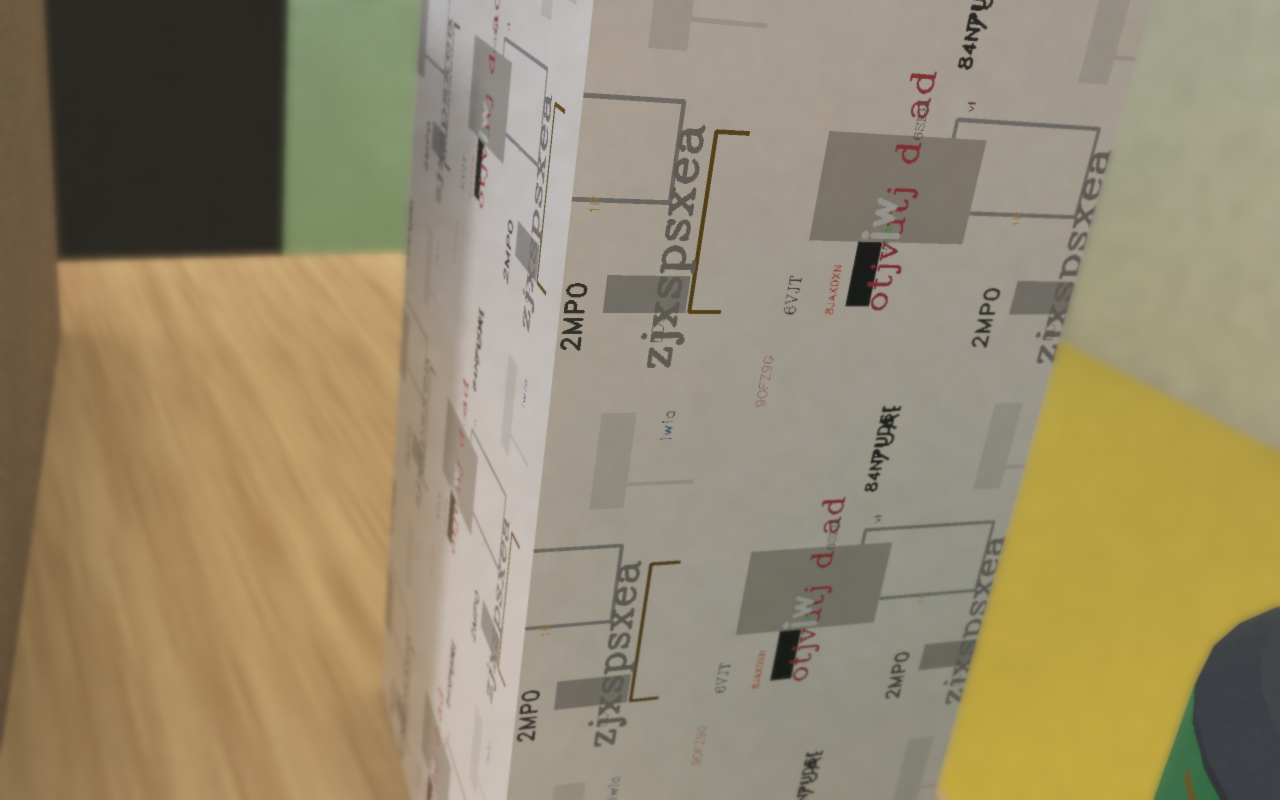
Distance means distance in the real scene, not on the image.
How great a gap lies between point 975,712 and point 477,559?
1.661 meters

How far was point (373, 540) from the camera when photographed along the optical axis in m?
0.322

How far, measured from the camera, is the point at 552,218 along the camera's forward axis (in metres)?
0.146

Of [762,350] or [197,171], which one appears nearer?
[762,350]

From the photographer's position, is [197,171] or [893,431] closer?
[893,431]

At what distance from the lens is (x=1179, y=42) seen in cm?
287.4

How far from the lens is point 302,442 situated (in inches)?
14.44

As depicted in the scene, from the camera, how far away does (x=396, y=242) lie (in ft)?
9.079

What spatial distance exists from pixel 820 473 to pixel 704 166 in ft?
0.149

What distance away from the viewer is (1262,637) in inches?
4.51

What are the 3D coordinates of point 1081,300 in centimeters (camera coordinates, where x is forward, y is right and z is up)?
(318.0, 109.0, 24.6)

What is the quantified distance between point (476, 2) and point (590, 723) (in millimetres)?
99

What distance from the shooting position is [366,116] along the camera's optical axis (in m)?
2.625

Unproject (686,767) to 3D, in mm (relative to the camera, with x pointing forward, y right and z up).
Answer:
(180, 6, -51)

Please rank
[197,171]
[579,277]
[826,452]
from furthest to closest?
[197,171], [826,452], [579,277]

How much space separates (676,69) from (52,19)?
2.071 feet

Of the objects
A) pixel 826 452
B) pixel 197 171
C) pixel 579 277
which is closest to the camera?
pixel 579 277

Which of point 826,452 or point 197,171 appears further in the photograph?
point 197,171

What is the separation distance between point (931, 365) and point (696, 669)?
0.051 m

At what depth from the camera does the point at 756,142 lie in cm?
14.4

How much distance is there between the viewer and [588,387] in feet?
0.490

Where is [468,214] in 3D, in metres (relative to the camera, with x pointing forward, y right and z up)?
(0.185, -0.025, 0.027)

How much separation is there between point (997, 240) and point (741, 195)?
1.42 inches
